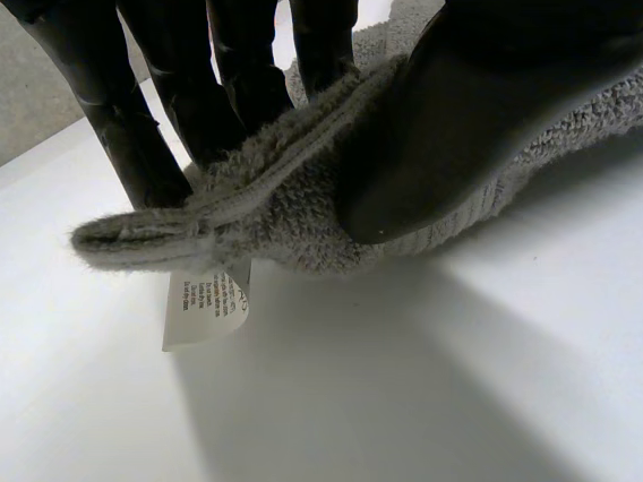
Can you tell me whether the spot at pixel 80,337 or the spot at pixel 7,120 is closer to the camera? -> The spot at pixel 80,337.
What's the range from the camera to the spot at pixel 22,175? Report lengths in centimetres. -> Approximately 51.6 cm.
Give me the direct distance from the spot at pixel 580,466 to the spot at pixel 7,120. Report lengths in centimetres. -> Approximately 69.6 cm.
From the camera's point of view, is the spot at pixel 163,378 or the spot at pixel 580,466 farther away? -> The spot at pixel 163,378.
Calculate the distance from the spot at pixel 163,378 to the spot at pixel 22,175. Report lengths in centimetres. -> Approximately 43.7 cm.
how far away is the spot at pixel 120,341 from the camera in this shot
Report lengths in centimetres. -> Approximately 24.4 cm.
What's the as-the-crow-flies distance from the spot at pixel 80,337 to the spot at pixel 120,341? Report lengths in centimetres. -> Approximately 3.2 cm.
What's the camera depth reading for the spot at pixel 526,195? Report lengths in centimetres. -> Approximately 21.8 cm.
